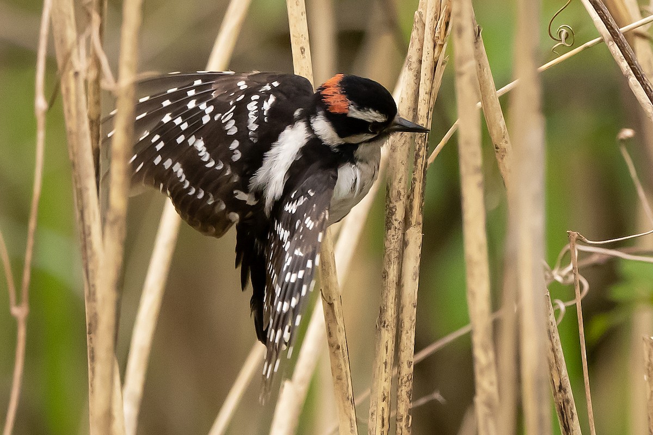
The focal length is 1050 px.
the woodpecker width across: 8.9cm.
distance from camera to the woodpecker: 38.8cm.
